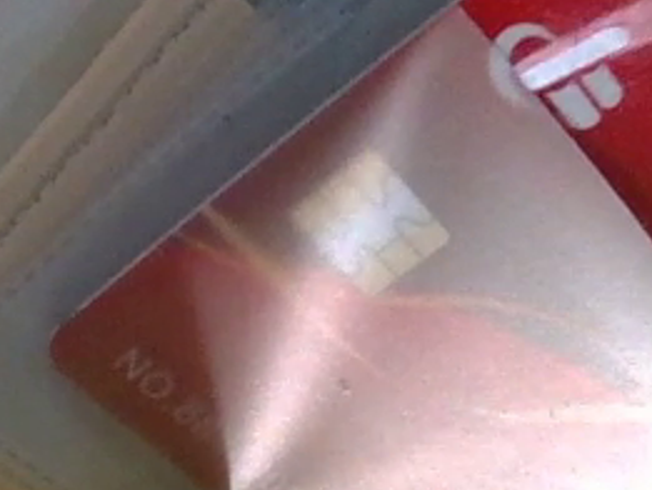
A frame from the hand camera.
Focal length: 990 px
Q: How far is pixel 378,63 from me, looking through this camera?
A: 8.0 cm
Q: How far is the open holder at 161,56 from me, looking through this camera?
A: 8.1 cm
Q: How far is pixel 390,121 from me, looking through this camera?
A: 8.1 cm
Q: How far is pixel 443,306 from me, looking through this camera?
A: 8.8 cm
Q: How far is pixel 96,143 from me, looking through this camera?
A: 8.1 cm
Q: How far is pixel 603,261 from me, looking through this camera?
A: 9.0 cm
